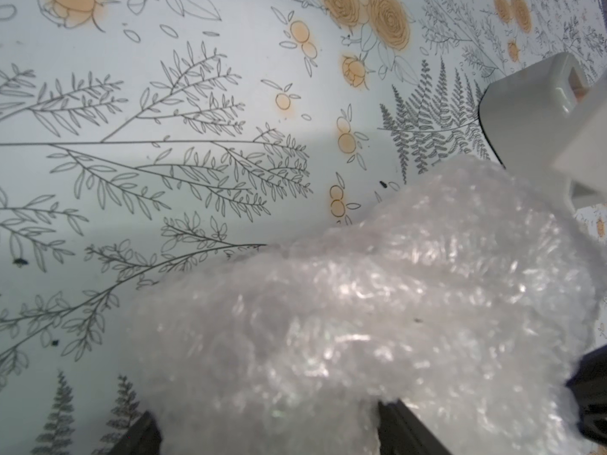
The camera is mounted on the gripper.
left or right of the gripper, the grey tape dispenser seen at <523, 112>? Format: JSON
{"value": "right"}

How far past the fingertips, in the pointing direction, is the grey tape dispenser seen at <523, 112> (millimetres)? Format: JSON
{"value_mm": 166}

